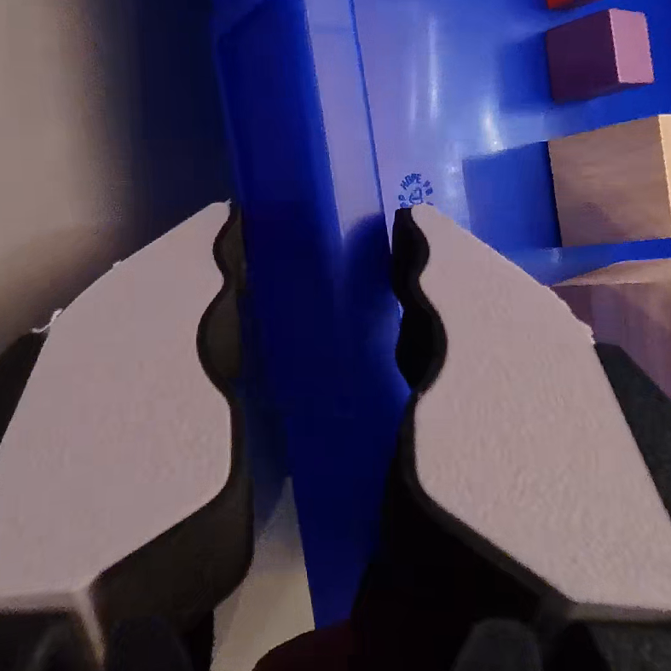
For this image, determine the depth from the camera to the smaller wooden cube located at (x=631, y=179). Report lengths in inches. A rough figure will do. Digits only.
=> 9
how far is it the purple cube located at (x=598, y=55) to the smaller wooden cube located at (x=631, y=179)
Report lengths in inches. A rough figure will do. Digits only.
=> 2
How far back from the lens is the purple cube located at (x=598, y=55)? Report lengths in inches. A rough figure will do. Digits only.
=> 9
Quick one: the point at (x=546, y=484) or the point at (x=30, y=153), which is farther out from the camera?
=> point at (x=30, y=153)
